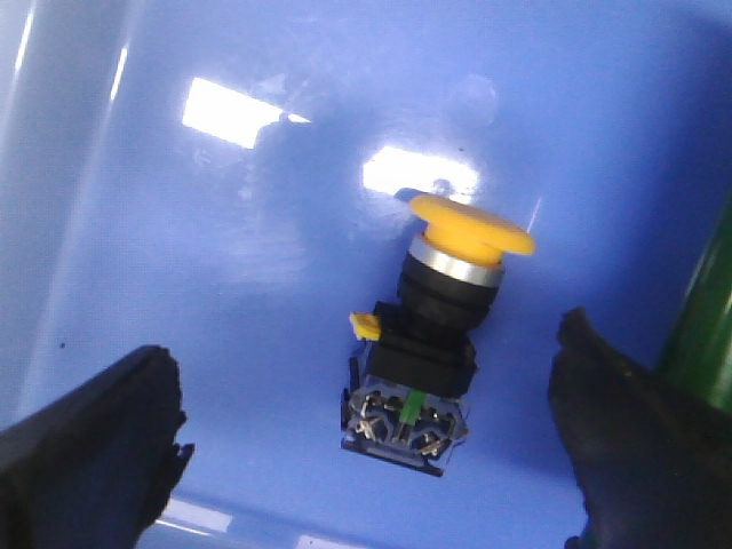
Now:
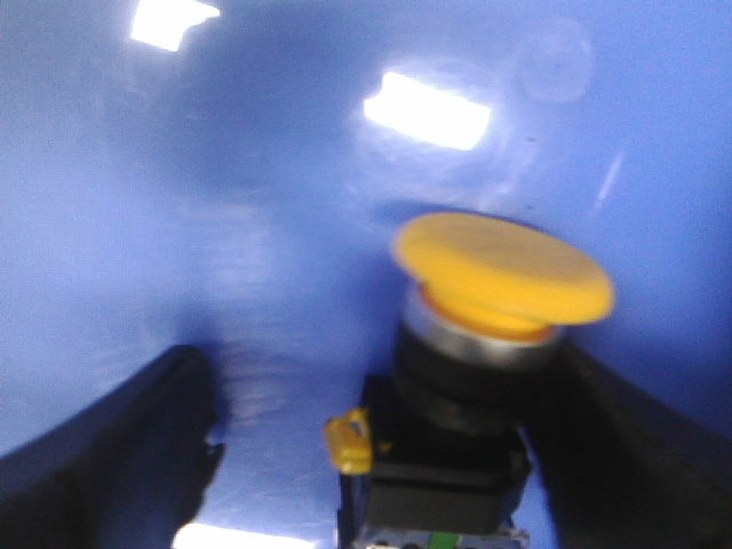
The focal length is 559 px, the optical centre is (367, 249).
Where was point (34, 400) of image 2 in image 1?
[151, 315]
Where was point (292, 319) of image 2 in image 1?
[316, 265]
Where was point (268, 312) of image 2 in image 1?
[301, 260]
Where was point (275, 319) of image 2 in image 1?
[305, 265]
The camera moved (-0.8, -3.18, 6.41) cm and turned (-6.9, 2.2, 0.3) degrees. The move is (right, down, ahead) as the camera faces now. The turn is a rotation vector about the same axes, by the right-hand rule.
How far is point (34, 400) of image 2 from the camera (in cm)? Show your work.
In image 1: (151, 315)
Lens distortion: small
Without the rotation = (151, 315) rotated by (6.9, -2.2, -0.3) degrees = (128, 249)
Parallax in y = 249 − 400 = -151 px
Pixels from centre = 249 − 249 = 0 px
Depth = (focal length × move down − pixels from centre × move ahead) / parallax = (559 × (-3.18) − 0 × 6.41) / (-151) = (-1777.62 − 0) / (-151) = -1777.62 / (-151) = 11.8 cm
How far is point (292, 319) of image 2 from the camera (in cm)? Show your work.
In image 1: (316, 265)
Lens distortion: small
Without the rotation = (316, 265) rotated by (6.9, -2.2, -0.3) degrees = (294, 198)
Parallax in y = 198 − 319 = -121 px
Pixels from centre = 198 − 249 = -51 px
Depth = (focal length × move down − pixels from centre × move ahead) / parallax = (559 × (-3.18) − (-51) × 6.41) / (-121) = (-1777.62 − (-326.91)) / (-121) = -1450.71 / (-121) = 12.0 cm
